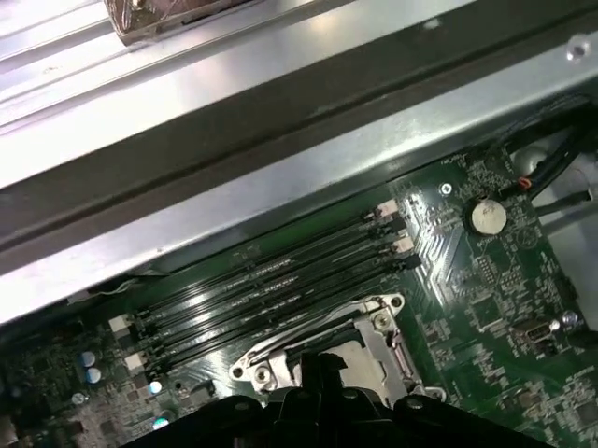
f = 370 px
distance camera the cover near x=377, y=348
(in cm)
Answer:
19.5
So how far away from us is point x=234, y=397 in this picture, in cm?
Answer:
11.1
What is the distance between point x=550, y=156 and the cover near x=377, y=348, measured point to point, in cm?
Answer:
15.7
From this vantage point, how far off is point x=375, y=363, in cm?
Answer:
19.5
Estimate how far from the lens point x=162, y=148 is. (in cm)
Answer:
5.5
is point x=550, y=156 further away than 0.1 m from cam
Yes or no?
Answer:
yes
